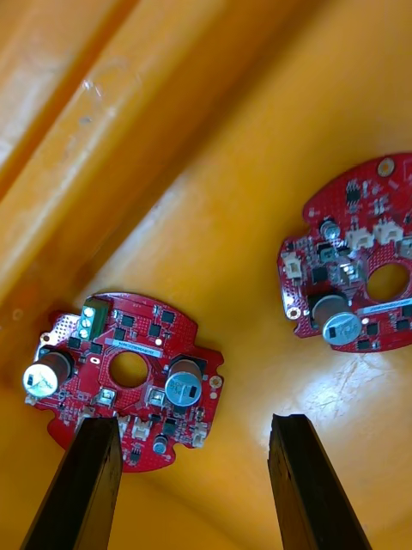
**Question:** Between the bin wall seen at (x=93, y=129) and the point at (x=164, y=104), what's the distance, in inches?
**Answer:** 0.8 in

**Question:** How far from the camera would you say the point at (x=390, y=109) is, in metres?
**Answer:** 0.133 m

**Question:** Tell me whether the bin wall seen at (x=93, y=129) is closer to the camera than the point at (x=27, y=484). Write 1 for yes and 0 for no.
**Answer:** 1

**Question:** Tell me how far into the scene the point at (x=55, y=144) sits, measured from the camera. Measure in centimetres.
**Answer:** 8.1 cm

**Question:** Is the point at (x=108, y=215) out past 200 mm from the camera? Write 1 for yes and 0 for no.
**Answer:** 0

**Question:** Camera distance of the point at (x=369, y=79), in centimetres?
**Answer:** 13.0 cm

